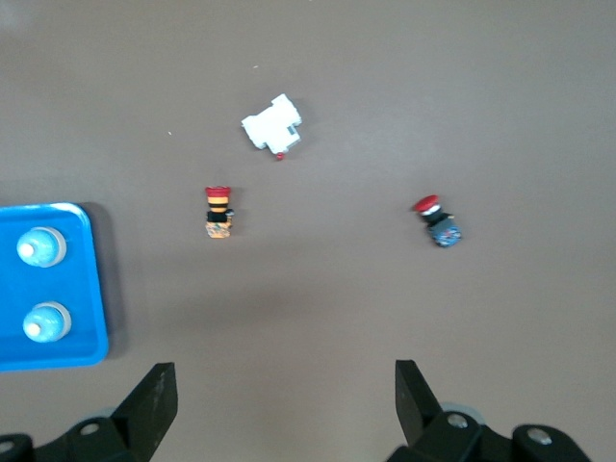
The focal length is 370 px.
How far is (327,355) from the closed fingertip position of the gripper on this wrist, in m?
0.471

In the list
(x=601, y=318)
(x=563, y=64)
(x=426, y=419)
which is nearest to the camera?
(x=426, y=419)

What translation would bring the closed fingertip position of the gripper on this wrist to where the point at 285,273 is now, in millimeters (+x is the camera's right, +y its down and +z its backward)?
(-29, 6, -434)

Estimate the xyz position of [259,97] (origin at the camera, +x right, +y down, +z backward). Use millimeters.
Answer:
(-77, -206, -567)

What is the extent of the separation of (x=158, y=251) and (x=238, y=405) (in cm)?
29.1

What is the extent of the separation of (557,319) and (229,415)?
56.2cm

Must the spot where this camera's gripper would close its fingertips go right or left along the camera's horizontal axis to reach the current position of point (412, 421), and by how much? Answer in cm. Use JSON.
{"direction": "right", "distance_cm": 4.5}

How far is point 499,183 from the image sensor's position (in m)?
0.570

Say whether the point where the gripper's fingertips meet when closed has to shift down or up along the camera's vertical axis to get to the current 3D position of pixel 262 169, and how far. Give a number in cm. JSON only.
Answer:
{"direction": "up", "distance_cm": 15.7}

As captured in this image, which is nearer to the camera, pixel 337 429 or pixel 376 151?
pixel 376 151

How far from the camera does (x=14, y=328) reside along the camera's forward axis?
62.1 centimetres

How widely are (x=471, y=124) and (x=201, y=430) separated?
2.185ft

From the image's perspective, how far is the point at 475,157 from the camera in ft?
1.859

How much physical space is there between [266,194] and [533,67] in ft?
1.457

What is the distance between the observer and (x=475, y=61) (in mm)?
551

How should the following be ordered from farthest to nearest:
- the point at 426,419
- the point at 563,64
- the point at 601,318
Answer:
1. the point at 601,318
2. the point at 563,64
3. the point at 426,419

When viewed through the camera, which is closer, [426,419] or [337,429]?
[426,419]

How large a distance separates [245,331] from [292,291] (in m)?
0.103

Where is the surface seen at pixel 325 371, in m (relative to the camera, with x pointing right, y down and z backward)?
(0.026, 0.229, -0.615)

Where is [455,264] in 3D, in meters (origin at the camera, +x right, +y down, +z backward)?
(0.230, 0.050, -0.587)

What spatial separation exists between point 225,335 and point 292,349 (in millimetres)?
112

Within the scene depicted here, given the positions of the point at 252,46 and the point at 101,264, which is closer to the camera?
the point at 252,46

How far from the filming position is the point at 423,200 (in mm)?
563

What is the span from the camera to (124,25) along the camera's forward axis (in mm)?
560

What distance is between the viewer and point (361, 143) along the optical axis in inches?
22.45

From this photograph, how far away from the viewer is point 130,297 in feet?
2.002

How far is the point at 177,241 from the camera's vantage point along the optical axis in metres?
0.596
